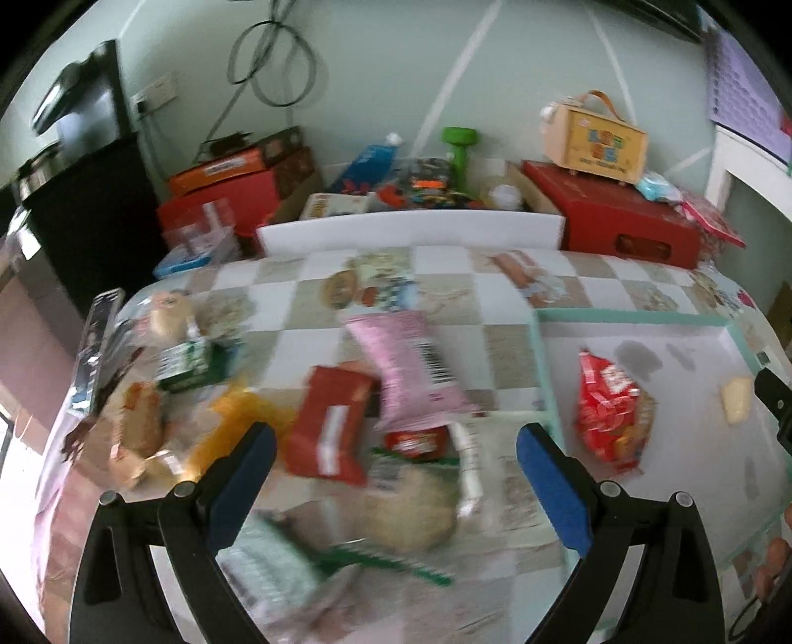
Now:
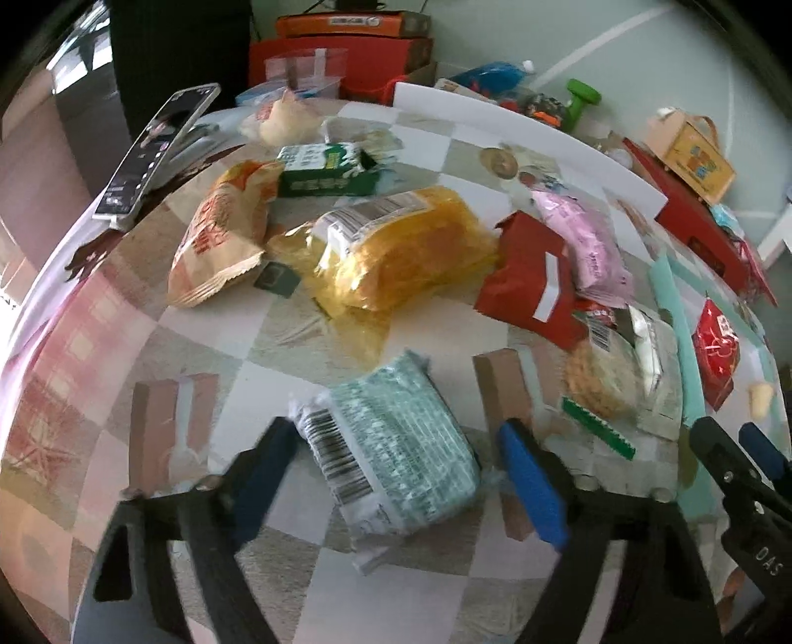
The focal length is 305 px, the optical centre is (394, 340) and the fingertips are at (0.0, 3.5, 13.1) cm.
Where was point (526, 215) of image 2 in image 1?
[321, 368]
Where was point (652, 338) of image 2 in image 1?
[471, 456]
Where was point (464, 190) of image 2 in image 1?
[297, 344]
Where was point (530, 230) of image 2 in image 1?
[319, 386]
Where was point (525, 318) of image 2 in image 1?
[317, 474]
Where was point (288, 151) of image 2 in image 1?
[166, 356]
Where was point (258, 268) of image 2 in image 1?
[146, 473]
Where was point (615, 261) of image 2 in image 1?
[420, 382]
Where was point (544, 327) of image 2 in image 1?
[338, 478]
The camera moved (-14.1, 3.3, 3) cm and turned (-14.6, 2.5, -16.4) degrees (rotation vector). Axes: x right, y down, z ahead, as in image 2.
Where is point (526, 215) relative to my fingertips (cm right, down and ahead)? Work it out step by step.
In image 1: (321, 368)
Lens distortion: too large to triangulate
Depth ≈ 17.4 cm
Right of the camera ≈ 8.7 cm
Down from the camera ≈ -8.2 cm
From the fingertips = (right, down, depth) - fingertips = (8.7, -8.2, 17.4) - (0.0, 3.5, 13.1) = (8.7, -11.7, 4.3) cm
Would closing now pinch that exact spot? no
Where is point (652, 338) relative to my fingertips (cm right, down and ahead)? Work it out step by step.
In image 1: (471, 456)
Lens distortion: too large to triangulate
Depth ≈ 14.1 cm
Right of the camera ≈ 16.3 cm
Down from the camera ≈ -0.2 cm
From the fingertips = (right, down, depth) - fingertips = (16.3, -0.2, 14.1) - (0.0, 3.5, 13.1) = (16.3, -3.7, 1.0) cm
Would closing now pinch that exact spot? no
